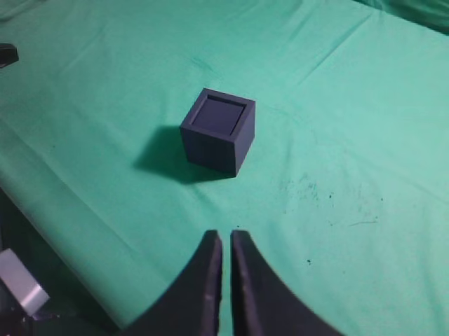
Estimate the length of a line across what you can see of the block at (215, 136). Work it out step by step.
True span: about 10.9 cm
Edges: (206, 165), (229, 94)
Span in pixels = sqrt((229 - 206)^2 + (165 - 94)^2) = 75 px
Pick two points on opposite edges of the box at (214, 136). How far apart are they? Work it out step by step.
True span: about 11.2 cm
Edges: (204, 166), (230, 94)
Span in pixels = sqrt((230 - 204)^2 + (166 - 94)^2) = 77 px
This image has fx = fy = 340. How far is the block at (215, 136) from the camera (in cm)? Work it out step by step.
Depth = focal length * true span / span in pixels = 340 * 10.9 / 75 = 49.4 cm
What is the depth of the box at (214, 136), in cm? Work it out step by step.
Depth = focal length * true span / span in pixels = 340 * 11.2 / 77 = 49.5 cm
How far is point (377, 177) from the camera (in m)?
0.494
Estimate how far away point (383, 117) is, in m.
0.561
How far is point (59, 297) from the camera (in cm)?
42.4
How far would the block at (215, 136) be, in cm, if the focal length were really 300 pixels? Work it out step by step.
Depth = focal length * true span / span in pixels = 300 * 10.9 / 75 = 43.6 cm
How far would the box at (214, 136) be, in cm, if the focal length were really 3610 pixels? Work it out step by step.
Depth = focal length * true span / span in pixels = 3610 * 11.2 / 77 = 525.1 cm
